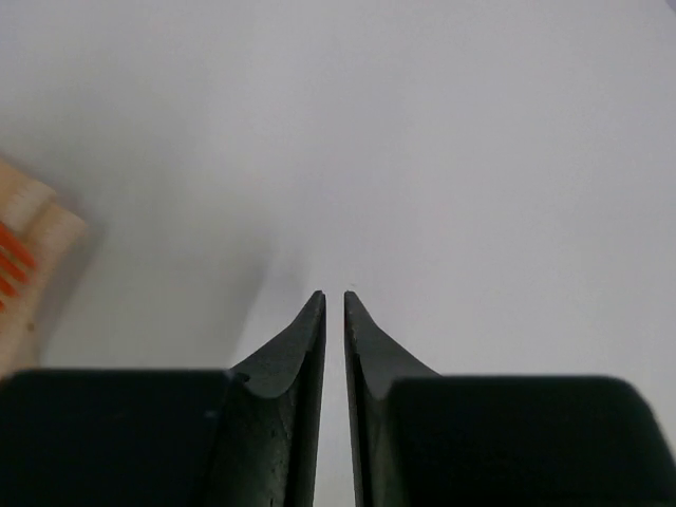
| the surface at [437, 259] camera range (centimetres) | 23.1 |
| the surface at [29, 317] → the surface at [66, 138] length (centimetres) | 6.5 |
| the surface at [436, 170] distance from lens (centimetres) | 23.2 |
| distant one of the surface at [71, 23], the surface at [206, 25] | surface at [206, 25] |
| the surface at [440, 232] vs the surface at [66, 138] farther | surface at [440, 232] |
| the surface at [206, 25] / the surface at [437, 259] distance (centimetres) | 16.0 |
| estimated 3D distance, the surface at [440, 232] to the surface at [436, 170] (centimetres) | 3.5 |
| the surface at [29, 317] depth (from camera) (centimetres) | 13.8 |
